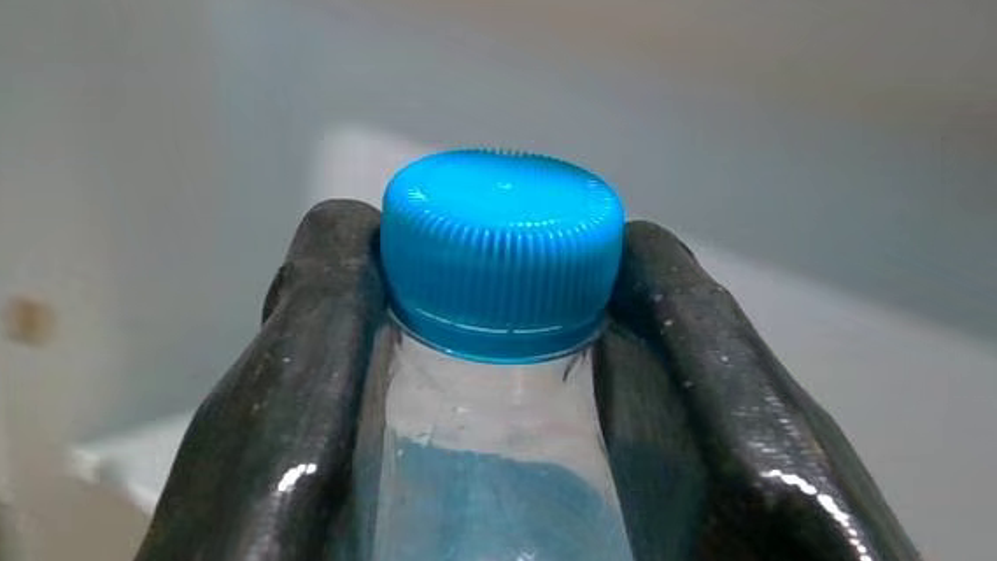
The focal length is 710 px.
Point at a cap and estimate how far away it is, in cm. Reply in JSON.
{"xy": [502, 244], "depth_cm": 7.4}
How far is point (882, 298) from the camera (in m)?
0.161
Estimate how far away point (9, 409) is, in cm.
22.4
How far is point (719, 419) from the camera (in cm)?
6.1
